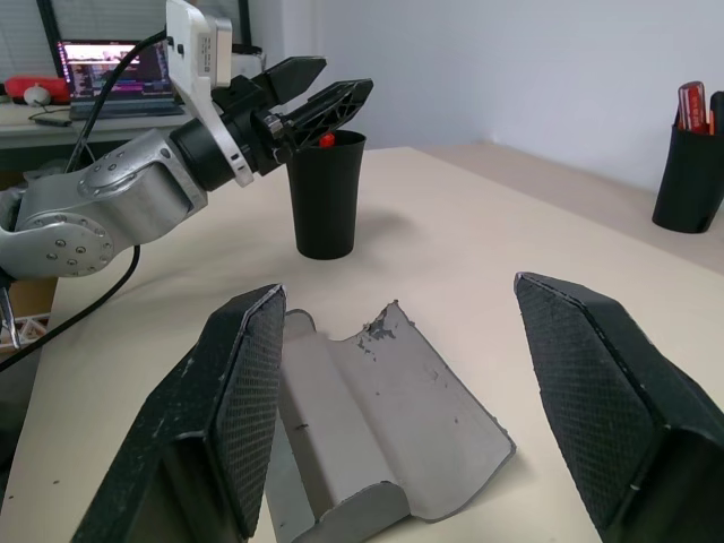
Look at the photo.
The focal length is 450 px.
<question>How far away does the black cup at <327, 192> sit from the point where this was shot?
Options: 79 centimeters | 41 centimeters | 154 centimeters</question>
<answer>41 centimeters</answer>
<question>Which sits closer to the camera, point <178, 277> or point <645, 491>, in this frame?
Options: point <178, 277> | point <645, 491></question>
<answer>point <645, 491></answer>
<question>What's the camera's distance to point <466, 509>?
Options: 21 centimeters | 12 centimeters | 6 centimeters | 3 centimeters</question>
<answer>21 centimeters</answer>
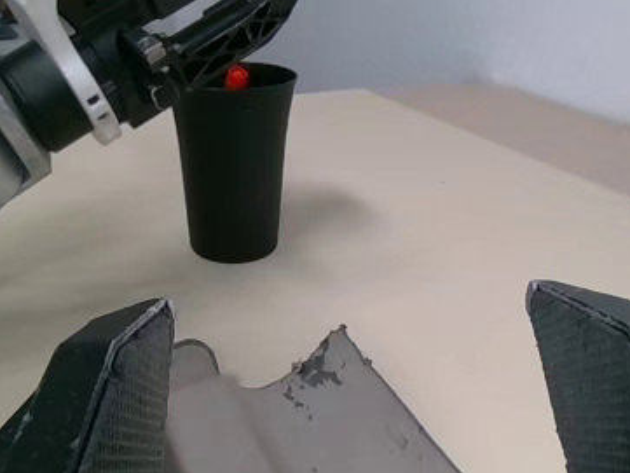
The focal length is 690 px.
<question>How far away does the cup at <238, 157> sit from the point where this was shot?
Options: 23 centimeters | 130 centimeters | 41 centimeters | 73 centimeters</question>
<answer>41 centimeters</answer>
<question>Which sits closer to the camera, point <168, 95> or point <604, 418>, in this frame?
Options: point <604, 418> | point <168, 95></question>
<answer>point <604, 418></answer>
<question>What's the camera's distance to point <283, 273>?
Options: 43 centimeters | 13 centimeters | 24 centimeters | 80 centimeters</question>
<answer>43 centimeters</answer>
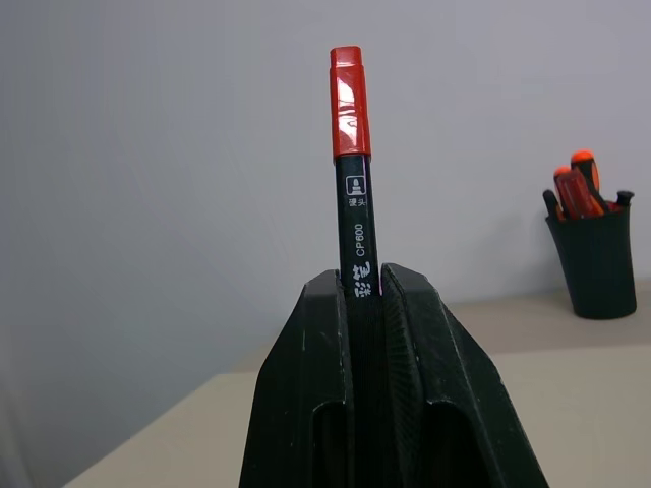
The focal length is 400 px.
<question>How far away does the red-capped marker at <350, 164> sit from the point where this was shot?
Options: 43 centimeters | 10 centimeters | 21 centimeters | 5 centimeters</question>
<answer>10 centimeters</answer>
<question>Which sits closer to the camera, point <595, 188> or point <334, 309>, in this frame?
Options: point <595, 188> | point <334, 309></question>
<answer>point <334, 309></answer>
<question>What's the camera's distance to point <89, 167>?
Options: 40 centimeters | 81 centimeters</question>
<answer>81 centimeters</answer>
